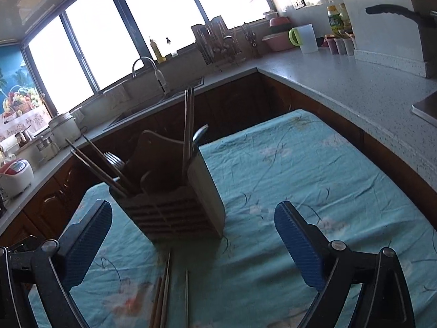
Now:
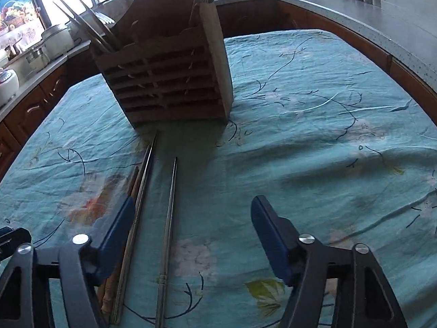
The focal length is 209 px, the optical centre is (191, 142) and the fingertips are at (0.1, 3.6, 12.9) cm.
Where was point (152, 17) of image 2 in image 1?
[153, 163]
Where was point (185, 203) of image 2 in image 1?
[195, 299]
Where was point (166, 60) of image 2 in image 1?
[170, 206]
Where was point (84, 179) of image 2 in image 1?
[120, 283]
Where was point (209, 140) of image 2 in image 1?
[209, 254]
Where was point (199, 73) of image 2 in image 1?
[195, 213]
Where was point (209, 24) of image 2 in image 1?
[196, 181]
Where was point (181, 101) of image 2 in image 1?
[185, 229]
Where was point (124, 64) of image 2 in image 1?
[139, 206]
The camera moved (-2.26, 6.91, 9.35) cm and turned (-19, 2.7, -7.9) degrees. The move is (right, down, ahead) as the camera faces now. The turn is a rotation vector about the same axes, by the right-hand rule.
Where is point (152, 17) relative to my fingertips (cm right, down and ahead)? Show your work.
In image 1: (153, 163)
Lens distortion: too large to triangulate
Depth: about 21.6 cm
Right of the camera: about -4.6 cm
Down from the camera: about -15.1 cm
From the fingertips = (right, down, depth) - fingertips = (-4.6, -15.1, 21.6) - (0.1, 3.6, 12.9) = (-4.7, -18.7, 8.7) cm
If I closed now, would that point be between the fingertips? no
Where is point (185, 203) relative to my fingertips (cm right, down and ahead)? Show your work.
In image 1: (195, 299)
Lens distortion: too large to triangulate
Depth: about 17.4 cm
Right of the camera = (x - centre x) * depth / focal length = (185 - 191) * 17.4 / 209 = -0.5 cm
Down from the camera = (y - centre y) * depth / focal length = (203 - 142) * 17.4 / 209 = 5.1 cm
From the fingertips = (right, down, depth) - fingertips = (-0.5, 5.1, 17.4) - (0.1, 3.6, 12.9) = (-0.6, 1.5, 4.5) cm
If I closed now, would that point be between the fingertips? no
